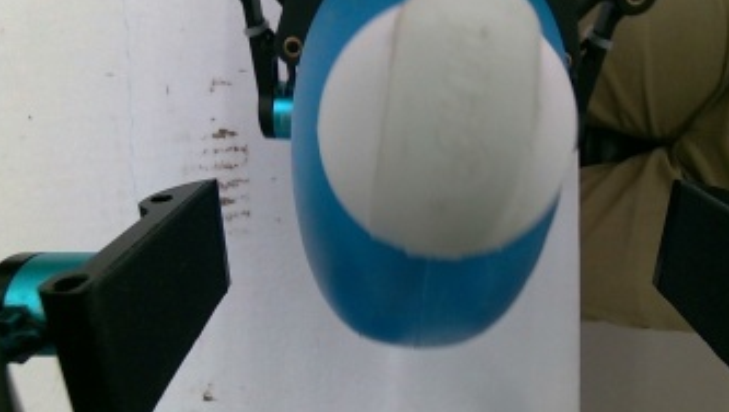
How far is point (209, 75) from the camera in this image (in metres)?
0.320

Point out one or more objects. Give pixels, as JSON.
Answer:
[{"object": "cap", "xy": [443, 123]}, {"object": "blue shoulder", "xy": [406, 299]}]

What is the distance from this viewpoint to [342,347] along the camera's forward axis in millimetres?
329

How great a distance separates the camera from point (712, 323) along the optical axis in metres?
0.083

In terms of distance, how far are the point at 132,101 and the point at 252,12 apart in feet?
0.734

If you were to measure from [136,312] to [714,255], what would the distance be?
0.098 meters

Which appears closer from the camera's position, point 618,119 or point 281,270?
point 281,270

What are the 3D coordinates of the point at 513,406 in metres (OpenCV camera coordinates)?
(0.104, 0.139, 0.326)

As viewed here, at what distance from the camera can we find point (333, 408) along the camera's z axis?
0.333 metres

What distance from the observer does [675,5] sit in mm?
408

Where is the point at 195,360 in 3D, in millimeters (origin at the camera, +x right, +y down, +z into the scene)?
(-113, 104, 334)

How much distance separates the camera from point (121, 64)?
32.3cm

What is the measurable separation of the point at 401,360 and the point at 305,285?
0.083 metres

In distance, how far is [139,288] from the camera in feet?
0.249

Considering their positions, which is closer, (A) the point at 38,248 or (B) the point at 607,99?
(A) the point at 38,248

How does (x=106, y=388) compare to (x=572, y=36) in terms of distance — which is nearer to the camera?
(x=106, y=388)

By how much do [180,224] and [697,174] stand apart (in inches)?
19.18

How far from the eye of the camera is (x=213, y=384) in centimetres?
33.5
